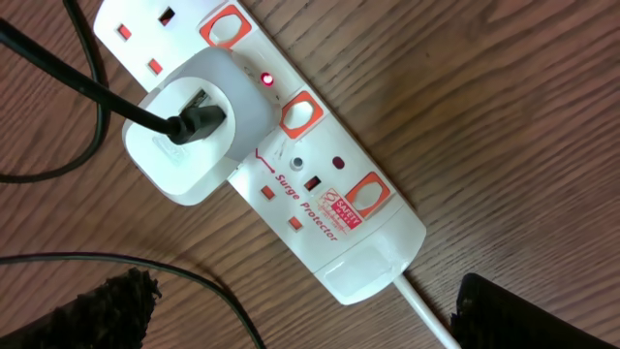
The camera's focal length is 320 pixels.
From the tips of the fingers, how far is it to the socket located at (320, 184)? Answer in cm. 7.3
How do I reposition the tool tip sideways and up or down so it's aimed at the white adapter located at (183, 169)? Answer in cm. Use signs: + is right and down. [-5.5, -1.5]
How far ahead of the fingertips, along the gripper's axis, is the white adapter located at (183, 169)? Answer in cm. 5.4
